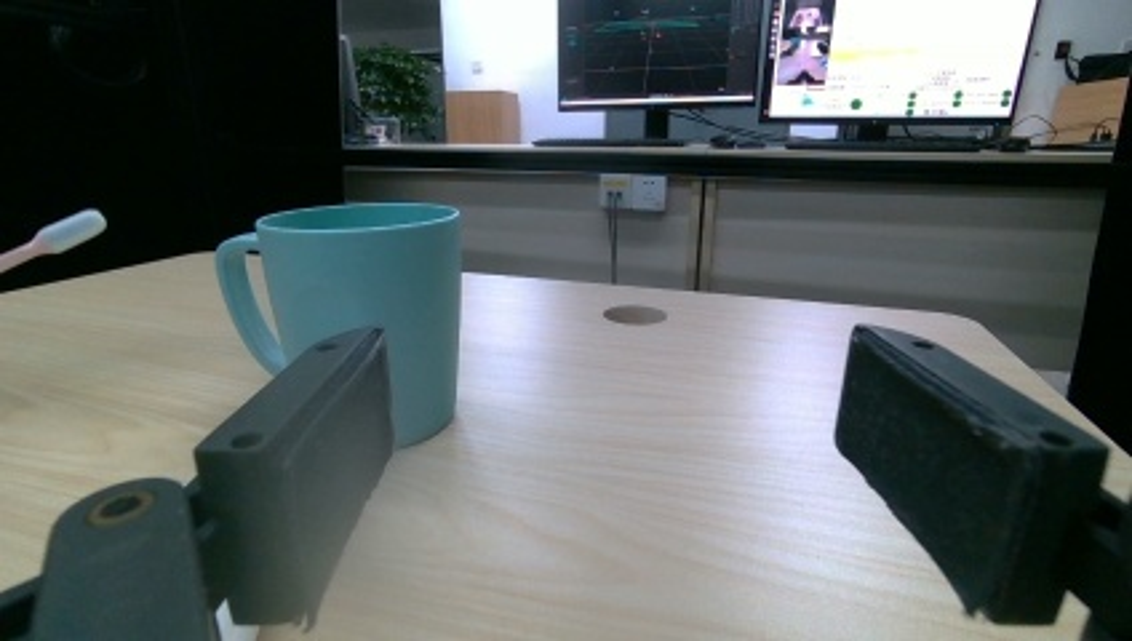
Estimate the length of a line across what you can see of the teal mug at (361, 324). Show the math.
Physical span ≈ 10.6 cm
Edge pixels: (236, 324), (457, 324)
Span in pixels = 457 - 236 = 221 px
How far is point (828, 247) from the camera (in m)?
1.383
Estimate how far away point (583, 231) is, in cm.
151.6
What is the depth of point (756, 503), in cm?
22.3
